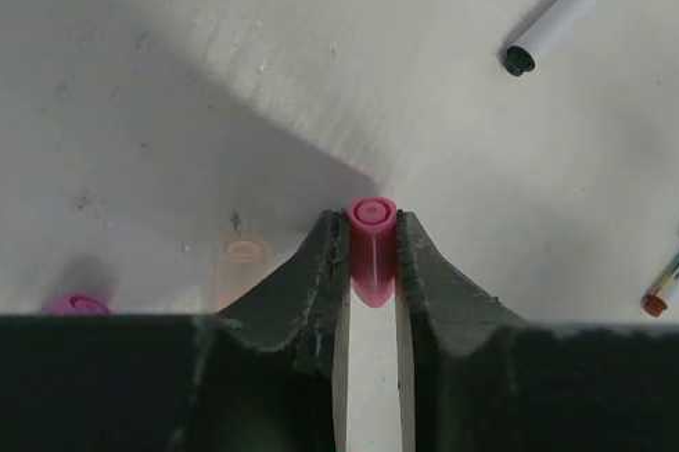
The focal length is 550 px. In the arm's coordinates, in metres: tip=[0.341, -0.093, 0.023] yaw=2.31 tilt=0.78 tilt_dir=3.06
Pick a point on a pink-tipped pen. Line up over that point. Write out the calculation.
Pink-tipped pen: pixel (372, 215)
Spot straight below the gripper: (358, 212)
Error right in the image: about -0.008 m, ignoring height (the point only appears right of the landing spot because of the viewpoint)
Error up in the image: about 0.010 m
Image right, in the arm's axes = (cos(yaw), sin(yaw)) = (cos(2.31), sin(2.31)) = (-0.674, 0.739)
Image up, in the arm's axes = (-sin(yaw), cos(yaw)) = (-0.739, -0.674)
Move = error right * image right + error up * image up = -0.008 * (-0.674, 0.739) + 0.010 * (-0.739, -0.674) = (-0.002, -0.013) m
Target = tip + move = (0.341, -0.093) + (-0.002, -0.013) = (0.339, -0.106) m
Distance to move = sqrt((-0.002)^2 + (-0.013)^2) = 0.013 m
Lined up before moving (within 0.02 m)? 0.013 < 0.02, so yes
